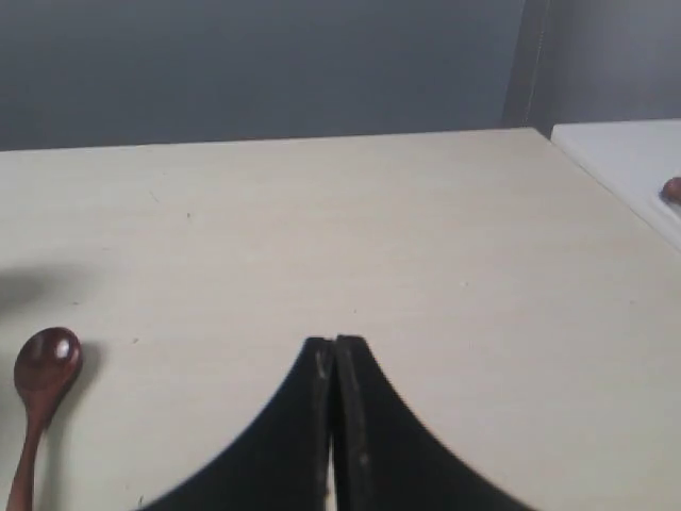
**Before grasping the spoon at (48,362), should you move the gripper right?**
no

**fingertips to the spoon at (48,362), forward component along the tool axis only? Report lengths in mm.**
About 192 mm.

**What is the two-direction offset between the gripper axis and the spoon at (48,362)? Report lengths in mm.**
Left by 185 mm, then down by 125 mm.

